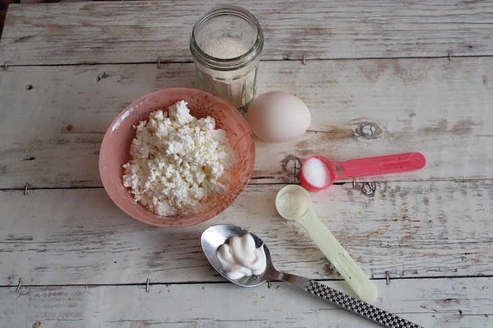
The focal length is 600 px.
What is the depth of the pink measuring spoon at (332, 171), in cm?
52.8
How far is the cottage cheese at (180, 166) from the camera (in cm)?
49.6
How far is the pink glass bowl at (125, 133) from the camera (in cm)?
51.4
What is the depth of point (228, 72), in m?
0.523
